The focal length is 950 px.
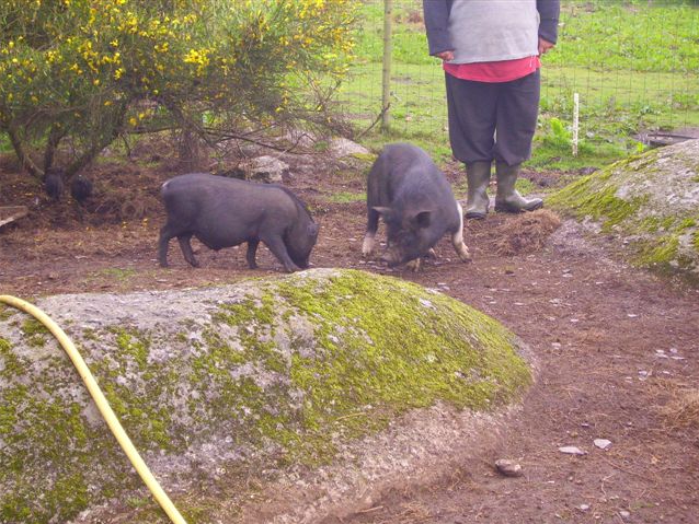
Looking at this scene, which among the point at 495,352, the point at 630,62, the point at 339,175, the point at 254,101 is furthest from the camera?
the point at 630,62

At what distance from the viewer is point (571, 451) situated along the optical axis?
3.78 m

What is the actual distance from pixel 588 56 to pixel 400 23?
5.00m

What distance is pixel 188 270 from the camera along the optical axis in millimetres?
6109

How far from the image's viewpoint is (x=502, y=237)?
7567 millimetres

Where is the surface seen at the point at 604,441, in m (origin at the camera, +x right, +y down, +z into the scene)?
(1.05, 0.74, 3.91)

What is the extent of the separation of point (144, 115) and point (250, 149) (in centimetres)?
211

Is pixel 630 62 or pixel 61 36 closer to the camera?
pixel 61 36

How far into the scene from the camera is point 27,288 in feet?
19.0

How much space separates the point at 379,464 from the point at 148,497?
847 millimetres

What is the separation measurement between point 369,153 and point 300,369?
7.52 meters

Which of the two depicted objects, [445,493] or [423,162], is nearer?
[445,493]

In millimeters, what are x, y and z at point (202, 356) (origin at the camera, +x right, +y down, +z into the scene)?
(-511, 327, 3281)

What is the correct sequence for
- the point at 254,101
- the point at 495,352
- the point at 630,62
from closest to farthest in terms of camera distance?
1. the point at 495,352
2. the point at 254,101
3. the point at 630,62

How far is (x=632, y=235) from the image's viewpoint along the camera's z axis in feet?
22.1

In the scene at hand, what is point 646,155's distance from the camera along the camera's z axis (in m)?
7.56

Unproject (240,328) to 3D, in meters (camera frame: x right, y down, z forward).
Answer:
(-0.40, 0.24, 3.46)

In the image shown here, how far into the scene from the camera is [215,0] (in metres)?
7.95

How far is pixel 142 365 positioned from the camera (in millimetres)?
3166

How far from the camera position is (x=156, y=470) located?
116 inches

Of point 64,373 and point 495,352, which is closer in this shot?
point 64,373

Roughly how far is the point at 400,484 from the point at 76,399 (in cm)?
115

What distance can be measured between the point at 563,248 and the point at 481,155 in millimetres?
1551
